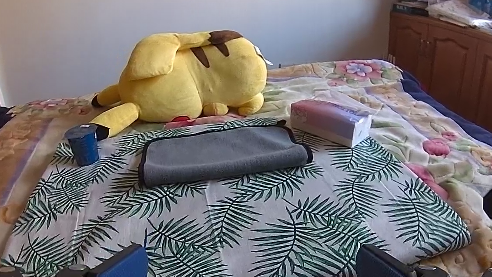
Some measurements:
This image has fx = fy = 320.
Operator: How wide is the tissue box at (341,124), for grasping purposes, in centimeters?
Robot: 7.7
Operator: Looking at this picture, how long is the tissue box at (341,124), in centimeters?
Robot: 17.1
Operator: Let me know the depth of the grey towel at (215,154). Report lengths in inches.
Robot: 23.2
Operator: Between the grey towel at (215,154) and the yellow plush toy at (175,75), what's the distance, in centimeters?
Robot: 29.1
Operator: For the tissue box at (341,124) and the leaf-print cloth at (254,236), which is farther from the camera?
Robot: tissue box
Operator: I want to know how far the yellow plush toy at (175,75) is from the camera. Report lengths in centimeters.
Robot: 75.3
